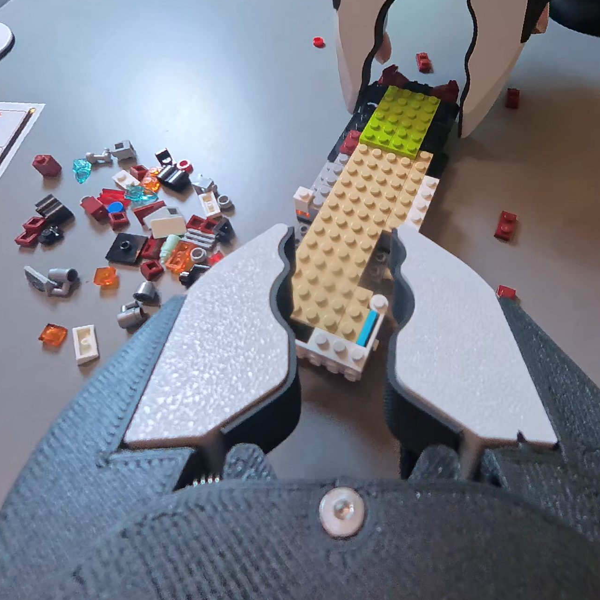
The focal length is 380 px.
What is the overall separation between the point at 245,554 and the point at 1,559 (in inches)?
1.27

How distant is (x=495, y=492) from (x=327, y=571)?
0.03m

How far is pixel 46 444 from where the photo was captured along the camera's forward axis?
0.229 feet

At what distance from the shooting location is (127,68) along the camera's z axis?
0.27 metres

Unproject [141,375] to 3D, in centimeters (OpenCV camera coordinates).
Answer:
(-2.9, 1.3, 7.9)

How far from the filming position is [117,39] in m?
0.28

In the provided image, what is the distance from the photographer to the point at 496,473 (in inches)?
2.35

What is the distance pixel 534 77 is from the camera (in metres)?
0.23

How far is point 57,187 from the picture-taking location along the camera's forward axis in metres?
0.23

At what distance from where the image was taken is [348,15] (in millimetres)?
176

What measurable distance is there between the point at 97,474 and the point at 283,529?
0.03 m

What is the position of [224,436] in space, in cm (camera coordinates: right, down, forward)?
(-1.2, 2.2, 6.9)

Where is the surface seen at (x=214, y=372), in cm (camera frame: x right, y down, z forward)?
(-1.6, 1.3, 7.8)

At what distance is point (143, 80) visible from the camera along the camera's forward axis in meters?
0.26

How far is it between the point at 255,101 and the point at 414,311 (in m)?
0.22

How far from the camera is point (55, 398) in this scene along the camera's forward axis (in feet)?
0.59
